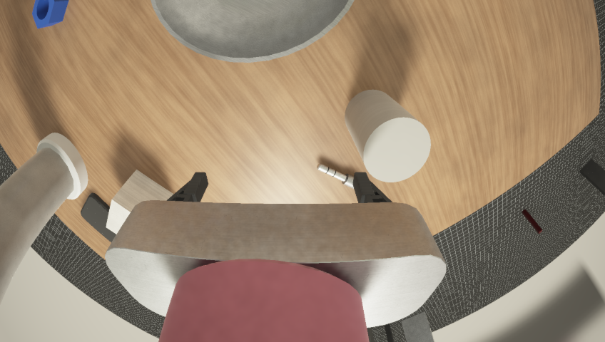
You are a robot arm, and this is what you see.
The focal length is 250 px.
Which side would I find the cylinder near 387,136 on relative to my fingers, left or right?
Answer: right
In which direction and by how much should the end effector translate sideways to align with the plug near 334,173?
Answer: 44 millimetres right
How much do the fingers need to go left or right to get in line with the block near 133,196?
Answer: 151 millimetres left
Does the spot at 415,77 lie on the left-hand or right-hand side of the gripper?
Answer: right
distance left right from fingers to the spot at 313,167?
Answer: 25 millimetres right
